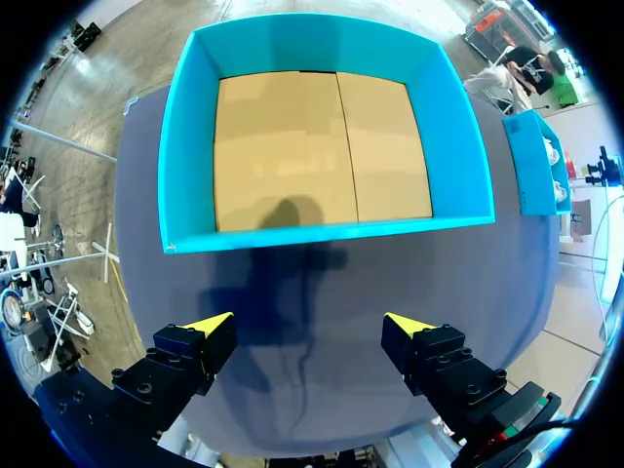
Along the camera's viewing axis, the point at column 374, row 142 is 0.300 metres out.
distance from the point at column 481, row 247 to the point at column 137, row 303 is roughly 0.721 metres
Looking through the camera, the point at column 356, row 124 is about 0.295 metres away.
